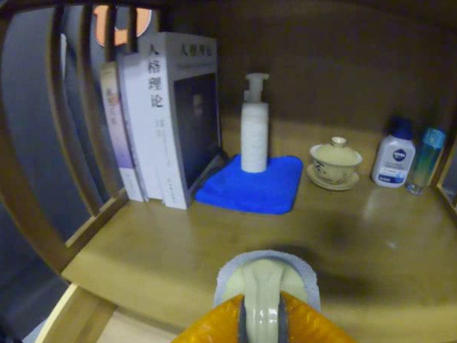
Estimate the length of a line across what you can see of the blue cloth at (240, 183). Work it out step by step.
Real size ~ 13.7 cm
Endpoints: (204, 183), (298, 185)
Size in pixels = sqrt((298 - 204)**2 + (185 - 183)**2) = 94 px
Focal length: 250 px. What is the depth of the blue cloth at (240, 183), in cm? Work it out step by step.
Depth = focal length * real size / size in pixels = 250 * 13.7 / 94 = 36.4 cm
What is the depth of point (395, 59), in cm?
28.5
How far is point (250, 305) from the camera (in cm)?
12.1
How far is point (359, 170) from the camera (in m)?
0.43
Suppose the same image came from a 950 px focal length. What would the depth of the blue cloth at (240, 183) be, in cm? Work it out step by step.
Depth = focal length * real size / size in pixels = 950 * 13.7 / 94 = 138.5 cm
